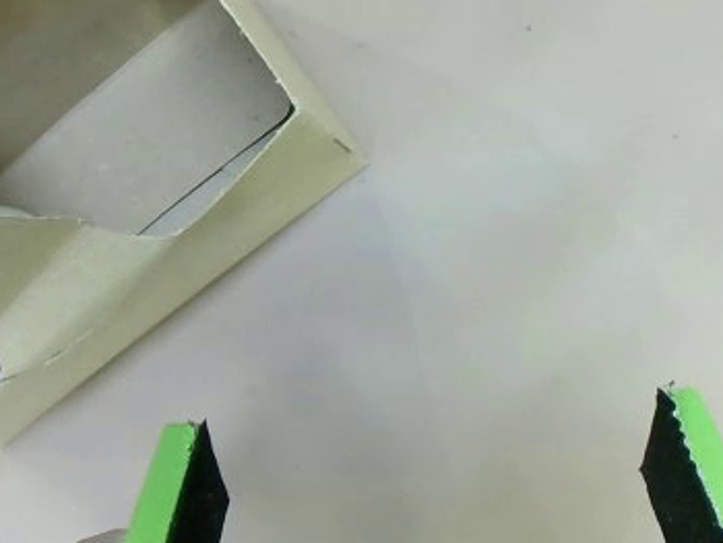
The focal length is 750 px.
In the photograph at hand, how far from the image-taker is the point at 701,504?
0.107 meters

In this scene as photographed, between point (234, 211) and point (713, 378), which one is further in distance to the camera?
point (713, 378)

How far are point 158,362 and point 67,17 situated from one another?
0.121 meters

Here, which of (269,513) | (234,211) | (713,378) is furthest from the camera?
(269,513)

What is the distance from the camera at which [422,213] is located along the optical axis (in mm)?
241

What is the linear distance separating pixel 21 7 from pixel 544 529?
230mm

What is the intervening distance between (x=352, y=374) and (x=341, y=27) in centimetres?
11.7

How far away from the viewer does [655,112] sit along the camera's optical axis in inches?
8.97

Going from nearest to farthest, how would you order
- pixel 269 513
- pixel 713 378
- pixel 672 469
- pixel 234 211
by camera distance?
1. pixel 672 469
2. pixel 234 211
3. pixel 713 378
4. pixel 269 513

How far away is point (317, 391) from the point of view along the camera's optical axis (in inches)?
9.71

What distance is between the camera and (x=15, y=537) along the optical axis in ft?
0.880

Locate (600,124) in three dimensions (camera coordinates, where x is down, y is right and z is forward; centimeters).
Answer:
(-4.7, 7.7, 23.1)

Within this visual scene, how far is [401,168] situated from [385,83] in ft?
0.097

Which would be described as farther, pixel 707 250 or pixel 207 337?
pixel 207 337

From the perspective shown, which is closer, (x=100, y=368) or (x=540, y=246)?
(x=540, y=246)

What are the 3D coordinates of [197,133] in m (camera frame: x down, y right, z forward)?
(-0.048, -0.058, 0.255)

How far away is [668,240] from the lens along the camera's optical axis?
0.743 ft

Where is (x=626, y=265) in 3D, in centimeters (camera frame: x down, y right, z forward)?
(-0.2, 8.5, 22.9)

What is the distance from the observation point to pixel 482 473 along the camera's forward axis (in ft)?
0.775

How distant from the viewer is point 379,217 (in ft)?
0.801

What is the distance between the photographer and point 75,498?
0.263 metres

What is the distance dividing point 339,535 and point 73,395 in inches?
4.34

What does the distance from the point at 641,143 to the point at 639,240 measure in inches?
1.25
